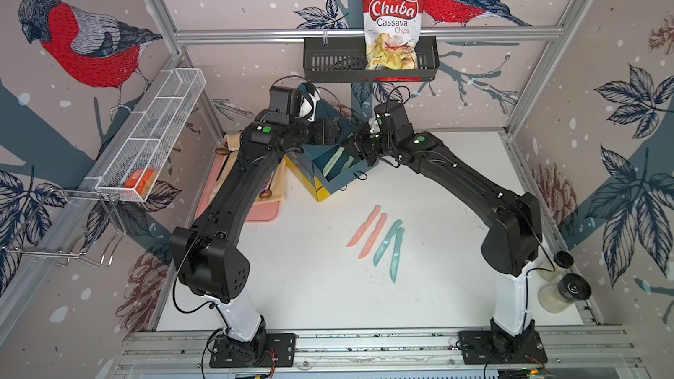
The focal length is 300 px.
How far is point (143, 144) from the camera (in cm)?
77.1
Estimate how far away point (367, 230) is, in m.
0.959
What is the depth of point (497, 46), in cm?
103.4
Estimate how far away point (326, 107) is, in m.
0.999
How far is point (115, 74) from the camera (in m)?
0.754
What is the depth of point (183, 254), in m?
0.450
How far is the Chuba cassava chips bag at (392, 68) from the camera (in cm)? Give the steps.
Real size ≈ 14.8 cm
Opposite edges: (367, 68), (417, 69)
Size in the image = sqrt((417 - 367)^2 + (69 - 68)^2) = 50 px
Distance from the camera = focal length * real size / size in the image = 300 * 14.8 / 50 = 88.8 cm
